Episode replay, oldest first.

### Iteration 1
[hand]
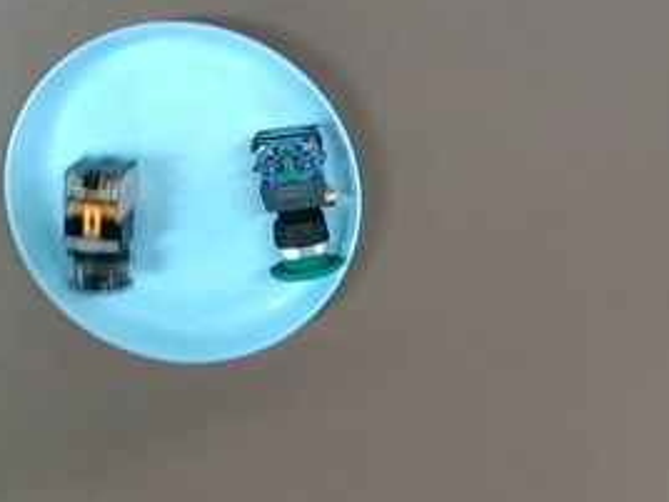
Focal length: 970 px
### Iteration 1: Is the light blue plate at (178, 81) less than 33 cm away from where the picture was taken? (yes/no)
no


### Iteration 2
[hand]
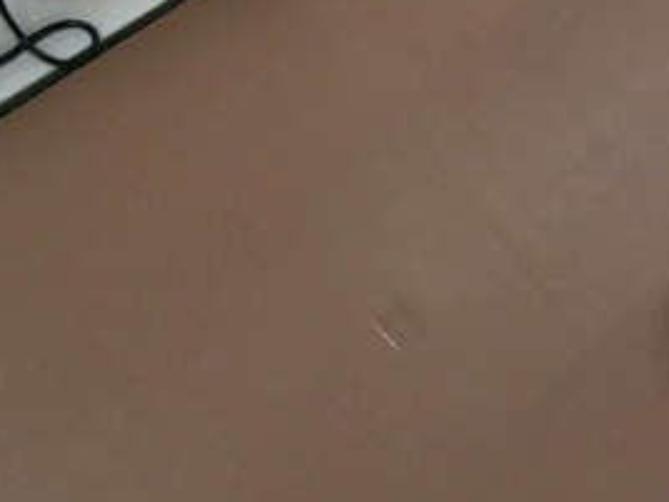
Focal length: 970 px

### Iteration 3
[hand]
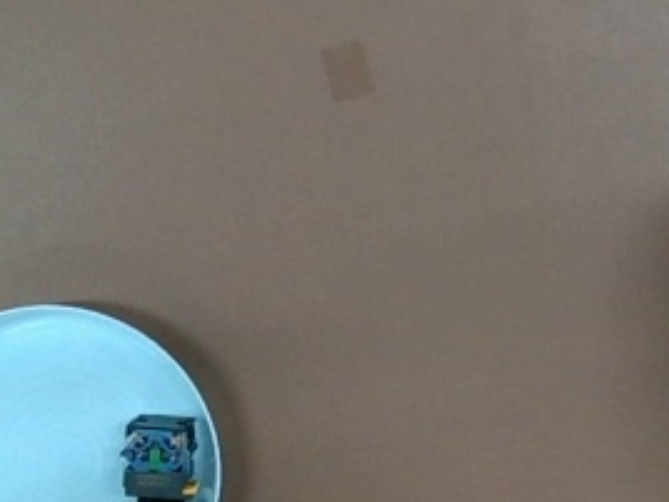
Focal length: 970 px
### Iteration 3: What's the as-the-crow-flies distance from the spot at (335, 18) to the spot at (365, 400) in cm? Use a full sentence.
The distance of the spot at (335, 18) from the spot at (365, 400) is about 21.4 cm.


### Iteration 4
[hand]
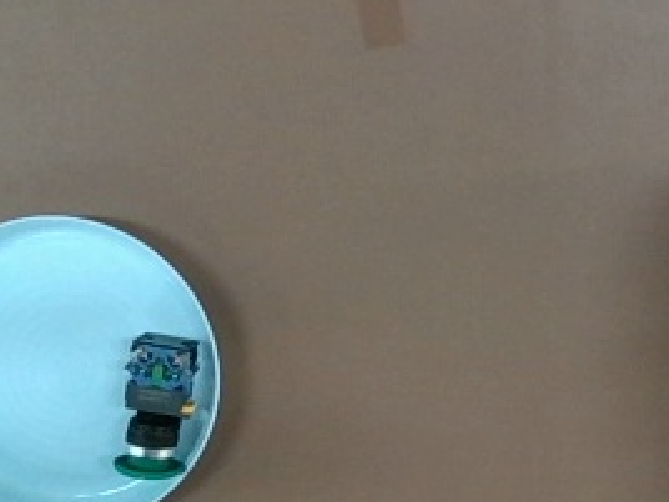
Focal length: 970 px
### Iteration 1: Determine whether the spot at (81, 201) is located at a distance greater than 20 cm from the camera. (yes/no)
yes

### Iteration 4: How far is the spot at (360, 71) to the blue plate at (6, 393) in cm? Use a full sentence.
The straight-line distance between the spot at (360, 71) and the blue plate at (6, 393) is 28.2 cm.

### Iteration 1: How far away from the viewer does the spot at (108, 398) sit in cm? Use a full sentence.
From where the picture was taken, the spot at (108, 398) is about 57.7 cm away.

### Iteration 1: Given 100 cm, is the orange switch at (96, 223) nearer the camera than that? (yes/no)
yes

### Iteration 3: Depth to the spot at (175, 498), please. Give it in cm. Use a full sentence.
From the look of it, the spot at (175, 498) is 54.7 cm from the camera.

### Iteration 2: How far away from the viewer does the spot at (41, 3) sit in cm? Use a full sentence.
The picture puts the spot at (41, 3) at a depth of 71.9 cm.

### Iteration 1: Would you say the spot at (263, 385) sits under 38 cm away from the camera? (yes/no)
no

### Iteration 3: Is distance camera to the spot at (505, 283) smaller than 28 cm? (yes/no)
no

